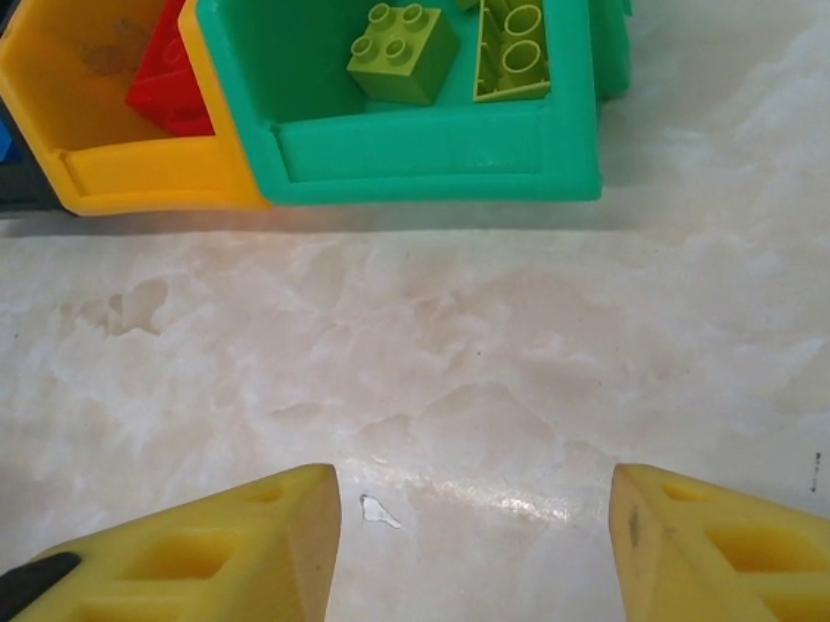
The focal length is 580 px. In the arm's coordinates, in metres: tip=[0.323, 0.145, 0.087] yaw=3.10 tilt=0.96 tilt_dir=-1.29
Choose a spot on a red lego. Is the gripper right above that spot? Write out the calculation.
Red lego: at (170, 78)
Going straight down, the gripper lands at: (592, 513)
Gap right in the picture ≈ -0.141 m
Gap up in the picture ≈ 0.161 m
Picture right, in the arm's axes = (cos(yaw), sin(yaw)) = (cos(3.10), sin(3.10)) = (-0.999, 0.042)
Picture up, in the arm's axes = (-sin(yaw), cos(yaw)) = (-0.042, -0.999)
Move = gap right × picture right + gap up × picture up = -0.141 × (-0.999, 0.042) + 0.161 × (-0.042, -0.999) = (0.134, -0.167) m
Target = tip + move = (0.323, 0.145) + (0.134, -0.167) = (0.457, -0.022) m
Distance to move = √(0.134² + (-0.167)²) = 0.214 m
Lined up (within 0.02 m)? 0.214 ≥ 0.02, so no
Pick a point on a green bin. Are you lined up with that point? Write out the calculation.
Green bin: at (429, 158)
Going straight down, the gripper lands at: (592, 513)
Gap right in the picture ≈ -0.030 m
Gap up in the picture ≈ 0.099 m
Picture right, in the arm's axes = (cos(yaw), sin(yaw)) = (cos(3.10), sin(3.10)) = (-0.999, 0.042)
Picture up, in the arm's axes = (-sin(yaw), cos(yaw)) = (-0.042, -0.999)
Move = gap right × picture right + gap up × picture up = -0.030 × (-0.999, 0.042) + 0.099 × (-0.042, -0.999) = (0.026, -0.100) m
Target = tip + move = (0.323, 0.145) + (0.026, -0.100) = (0.349, 0.045) m
Distance to move = √(0.026² + (-0.100)²) = 0.103 m
Lined up (within 0.02 m)? 0.103 ≥ 0.02, so no
